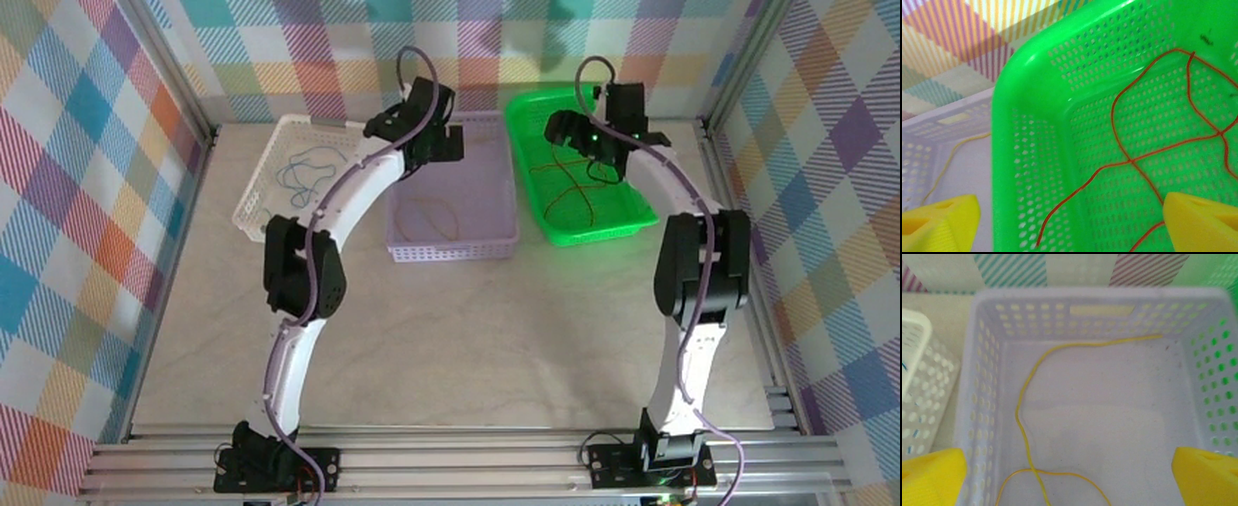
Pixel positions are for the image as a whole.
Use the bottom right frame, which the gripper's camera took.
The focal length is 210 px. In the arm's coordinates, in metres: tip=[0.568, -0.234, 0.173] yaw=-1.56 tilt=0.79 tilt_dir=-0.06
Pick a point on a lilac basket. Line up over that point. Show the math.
Lilac basket: at (1102, 322)
Spot straight below the gripper: (1059, 455)
Offset right in the picture: about 0.049 m
Offset up in the picture: about 0.144 m
Picture right, in the arm's axes = (cos(yaw), sin(yaw)) = (cos(-1.56), sin(-1.56)) = (0.011, -1.000)
Picture up, in the arm's axes = (-sin(yaw), cos(yaw)) = (1.000, 0.011)
Move = offset right * picture right + offset up * picture up = 0.049 * (0.011, -1.000) + 0.144 * (1.000, 0.011) = (0.145, -0.047) m
New position = tip + move = (0.568, -0.234) + (0.145, -0.047) = (0.713, -0.281) m
Distance to move = sqrt(0.145^2 + (-0.047)^2) = 0.152 m
Already lined up (within 0.02 m)? 0.152 >= 0.02, so no
